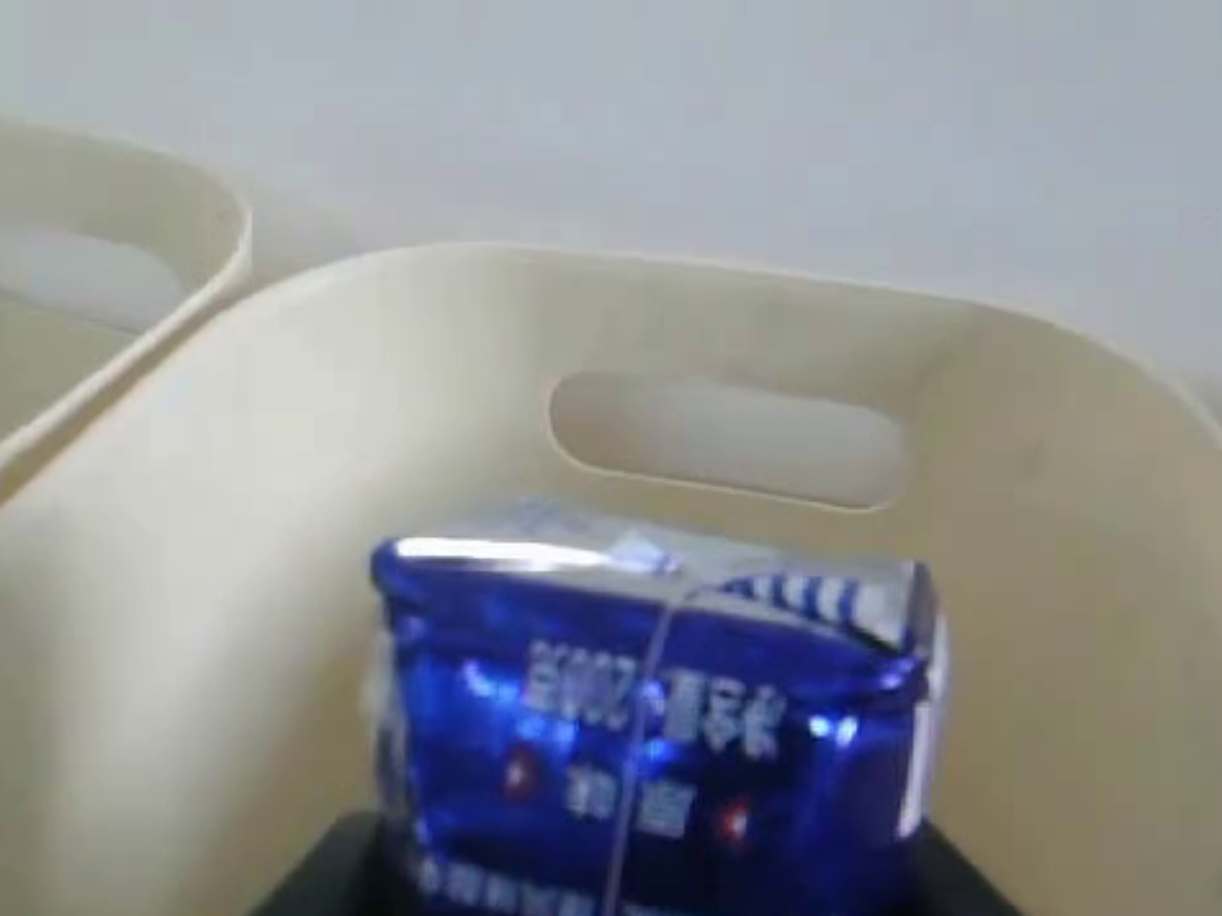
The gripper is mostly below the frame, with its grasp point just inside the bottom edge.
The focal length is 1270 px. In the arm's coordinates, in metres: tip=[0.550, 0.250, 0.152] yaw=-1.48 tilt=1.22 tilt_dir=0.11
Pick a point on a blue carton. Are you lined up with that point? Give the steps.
Blue carton: pixel (644, 724)
Where the gripper would land if lowered vertically: (630, 899)
Gap right in the image: about 0.002 m
Gap up in the image: about -0.011 m, ignoring height (the point only appears above the landing spot because of the viewpoint)
Image right, in the arm's axes = (cos(yaw), sin(yaw)) = (cos(-1.48), sin(-1.48)) = (0.091, -0.996)
Image up, in the arm's axes = (-sin(yaw), cos(yaw)) = (0.996, 0.091)
Move = gap right * image right + gap up * image up = 0.002 * (0.091, -0.996) + (-0.011) * (0.996, 0.091) = (-0.011, -0.003) m
Goal = tip + move = (0.550, 0.250) + (-0.011, -0.003) = (0.539, 0.247) m
Length of the move = sqrt((-0.011)^2 + (-0.003)^2) = 0.011 m
Lined up (within 0.02 m)? 0.011 < 0.02, so yes
